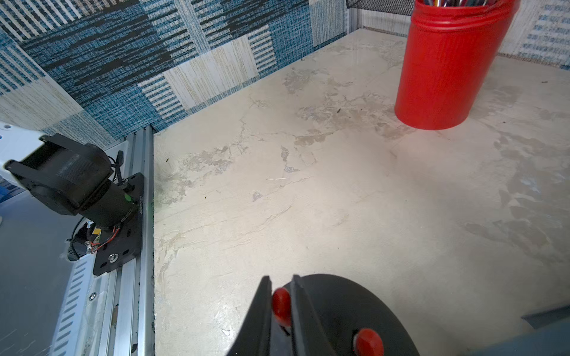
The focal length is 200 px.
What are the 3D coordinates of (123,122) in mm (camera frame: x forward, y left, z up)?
(568, 449, 141)

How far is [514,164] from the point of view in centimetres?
25.5

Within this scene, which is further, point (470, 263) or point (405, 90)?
point (405, 90)

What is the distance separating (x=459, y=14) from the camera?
21.7cm

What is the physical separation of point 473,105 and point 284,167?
326mm

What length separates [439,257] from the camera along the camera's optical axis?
213 mm

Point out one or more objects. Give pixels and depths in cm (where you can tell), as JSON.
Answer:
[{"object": "black dome", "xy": [339, 302]}, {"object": "red sleeve", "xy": [281, 303], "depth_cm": 8.3}]

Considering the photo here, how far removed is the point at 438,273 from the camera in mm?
205

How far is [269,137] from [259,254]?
8.95 inches

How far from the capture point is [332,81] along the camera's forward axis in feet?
1.60

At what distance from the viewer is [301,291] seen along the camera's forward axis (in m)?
0.08

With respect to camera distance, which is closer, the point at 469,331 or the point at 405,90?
the point at 469,331

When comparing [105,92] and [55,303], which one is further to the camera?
[105,92]

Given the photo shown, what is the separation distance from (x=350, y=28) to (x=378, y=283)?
0.75 metres

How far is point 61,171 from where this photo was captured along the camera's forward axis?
0.880ft

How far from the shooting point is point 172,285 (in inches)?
10.63

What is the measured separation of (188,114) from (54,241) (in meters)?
0.41

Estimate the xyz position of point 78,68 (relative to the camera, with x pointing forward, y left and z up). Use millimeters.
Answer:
(469, 477, 237)
